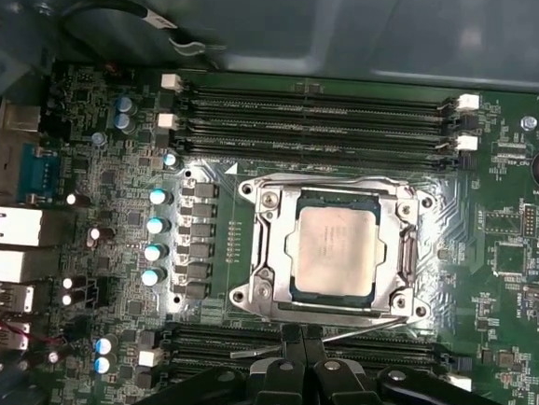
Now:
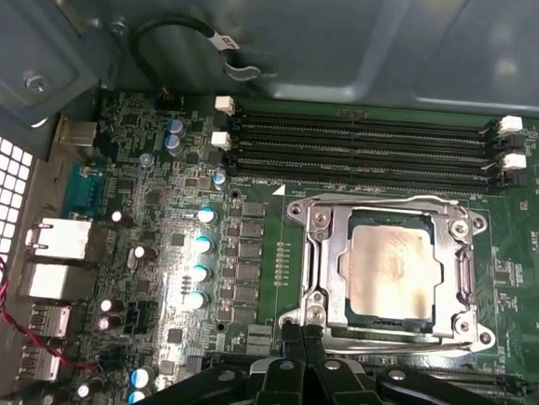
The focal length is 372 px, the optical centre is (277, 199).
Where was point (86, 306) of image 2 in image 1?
[52, 281]
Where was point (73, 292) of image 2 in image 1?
[34, 273]
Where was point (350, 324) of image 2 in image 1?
[294, 299]
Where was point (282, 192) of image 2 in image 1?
[234, 171]
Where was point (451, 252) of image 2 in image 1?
[396, 233]
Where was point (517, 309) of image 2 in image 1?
[455, 285]
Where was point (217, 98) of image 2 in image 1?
[163, 76]
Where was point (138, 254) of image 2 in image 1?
[94, 235]
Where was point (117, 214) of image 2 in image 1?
[72, 197]
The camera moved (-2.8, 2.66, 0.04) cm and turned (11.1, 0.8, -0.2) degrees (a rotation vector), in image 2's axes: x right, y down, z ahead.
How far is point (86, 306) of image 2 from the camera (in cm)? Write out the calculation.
In image 1: (52, 281)
Lens distortion: small
With the camera's turn undone = (52, 281) rotated by (-11.1, -0.8, 0.2) degrees = (29, 361)
Parallax in x = 29 - 86 = -57 px
Pixels from centre = 29 - 277 = -248 px
Depth = (focal length * move right - pixels from centre * move ahead) / parallax = (372 * (-2.8) - (-248) * 0.04) / (-57) = (-1041.6 - (-9.92)) / (-57) = -1031.68 / (-57) = 18.1 cm
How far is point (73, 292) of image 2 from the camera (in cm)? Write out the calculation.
In image 1: (34, 273)
Lens distortion: small
With the camera's turn undone = (34, 273) rotated by (-11.1, -0.8, 0.2) degrees = (11, 352)
Parallax in x = 11 - 73 = -62 px
Pixels from centre = 11 - 277 = -266 px
Depth = (focal length * move right - pixels from centre * move ahead) / parallax = (372 * (-2.8) - (-266) * 0.04) / (-62) = (-1041.6 - (-10.64)) / (-62) = -1030.96 / (-62) = 16.6 cm
